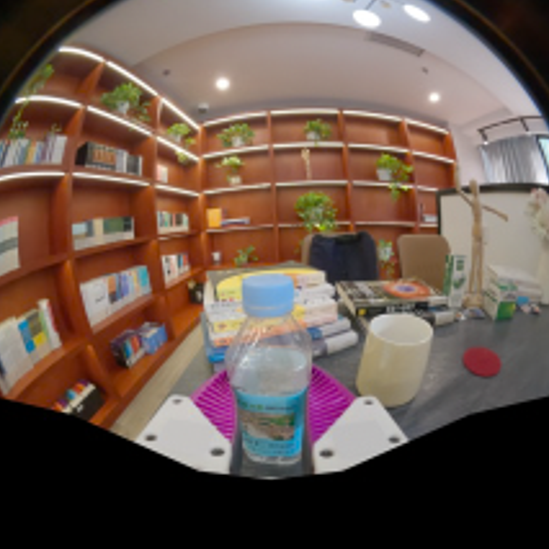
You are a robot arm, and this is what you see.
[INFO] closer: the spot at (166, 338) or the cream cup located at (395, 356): The cream cup located at (395, 356).
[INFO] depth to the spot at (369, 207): 2.30 m.
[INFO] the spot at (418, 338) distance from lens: 0.22 m.
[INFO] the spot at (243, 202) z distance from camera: 2.45 m.
